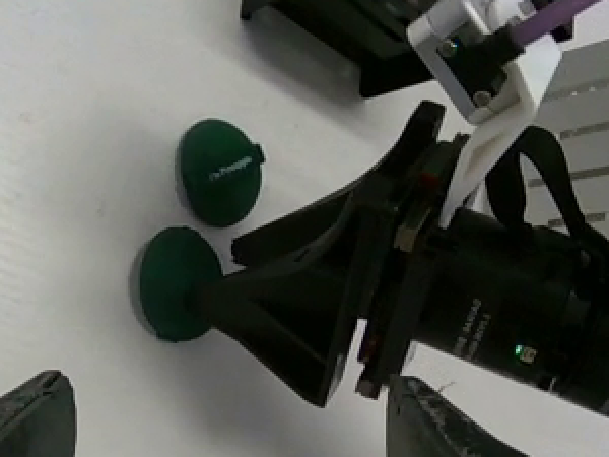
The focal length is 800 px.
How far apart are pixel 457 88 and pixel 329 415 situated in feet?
0.73

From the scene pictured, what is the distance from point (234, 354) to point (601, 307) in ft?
0.58

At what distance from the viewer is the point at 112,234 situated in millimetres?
345

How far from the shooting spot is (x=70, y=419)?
5.57 inches

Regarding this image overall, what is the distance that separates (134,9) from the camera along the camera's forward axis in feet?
1.22

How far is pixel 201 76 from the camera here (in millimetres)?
397

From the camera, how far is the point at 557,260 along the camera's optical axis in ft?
0.96

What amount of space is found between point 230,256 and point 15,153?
0.12 meters

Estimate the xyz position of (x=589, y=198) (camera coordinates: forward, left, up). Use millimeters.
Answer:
(526, -182, 19)

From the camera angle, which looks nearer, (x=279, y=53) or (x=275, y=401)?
(x=275, y=401)

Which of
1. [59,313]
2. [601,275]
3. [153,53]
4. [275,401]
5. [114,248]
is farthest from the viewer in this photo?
[275,401]

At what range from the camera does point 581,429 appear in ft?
2.16

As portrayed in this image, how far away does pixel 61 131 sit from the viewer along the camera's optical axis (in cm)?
33.3

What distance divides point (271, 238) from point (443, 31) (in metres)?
0.14

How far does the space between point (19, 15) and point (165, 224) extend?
0.353 ft

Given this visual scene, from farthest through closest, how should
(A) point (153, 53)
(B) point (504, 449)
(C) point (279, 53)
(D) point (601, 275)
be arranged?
(C) point (279, 53) → (A) point (153, 53) → (D) point (601, 275) → (B) point (504, 449)

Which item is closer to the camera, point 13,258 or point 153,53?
point 13,258

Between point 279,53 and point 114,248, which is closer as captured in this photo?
point 114,248

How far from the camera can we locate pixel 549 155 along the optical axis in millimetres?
303

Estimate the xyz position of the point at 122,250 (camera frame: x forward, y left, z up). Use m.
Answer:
(0.347, 0.080, -0.010)

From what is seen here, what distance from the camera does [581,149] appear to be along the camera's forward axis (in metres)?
0.54

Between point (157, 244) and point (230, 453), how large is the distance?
0.356 feet

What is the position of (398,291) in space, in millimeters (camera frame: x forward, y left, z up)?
(288, -33, -23)
